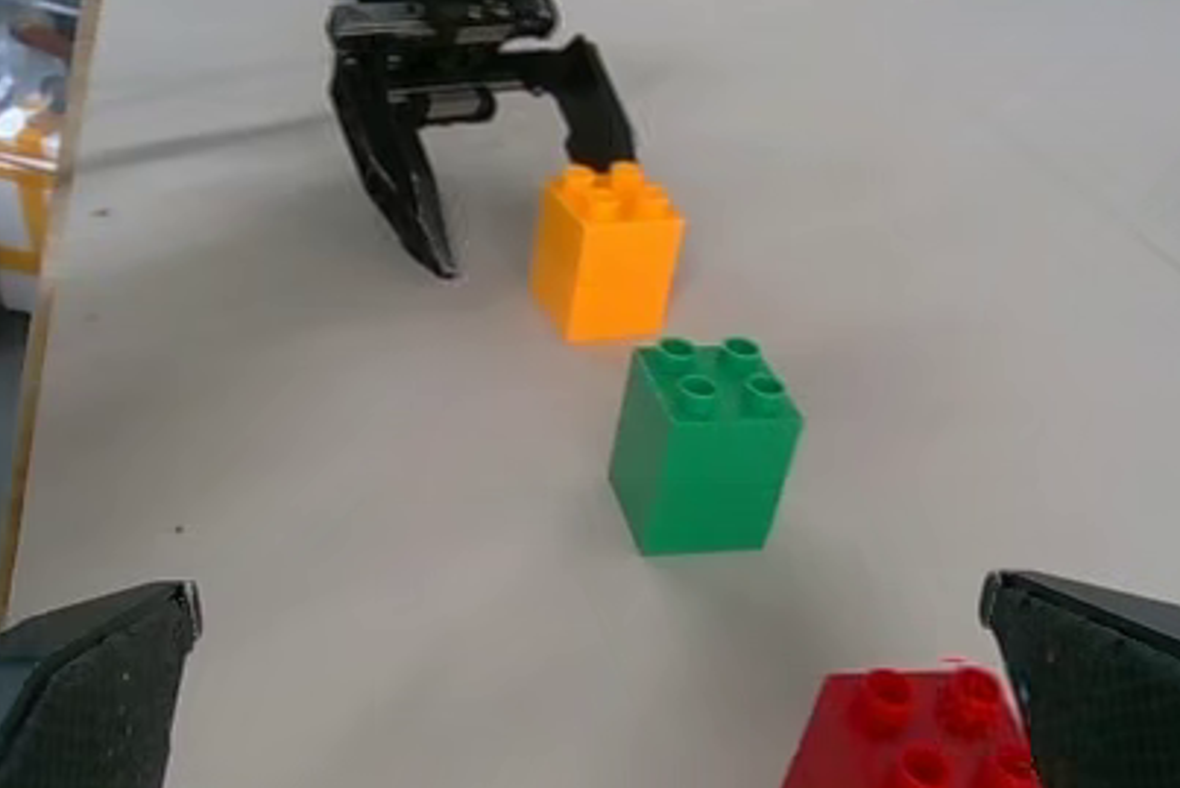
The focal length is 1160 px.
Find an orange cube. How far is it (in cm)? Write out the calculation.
Position in the image: (610, 229)
Opposite edges: (609, 171), (609, 338)
Size in the image = 338 − 171 = 167 px
Real size ≈ 4.7 cm
Depth = focal length × real size ÷ size in the image = 1160 × 4.7 ÷ 167 = 32.6 cm
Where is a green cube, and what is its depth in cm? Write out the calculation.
Position in the image: (710, 432)
Opposite edges: (705, 347), (705, 549)
Size in the image = 549 − 347 = 202 px
Real size ≈ 4.6 cm
Depth = focal length × real size ÷ size in the image = 1160 × 4.6 ÷ 202 = 26.4 cm
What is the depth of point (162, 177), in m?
0.39
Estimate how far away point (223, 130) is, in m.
0.42
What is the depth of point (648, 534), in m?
0.26
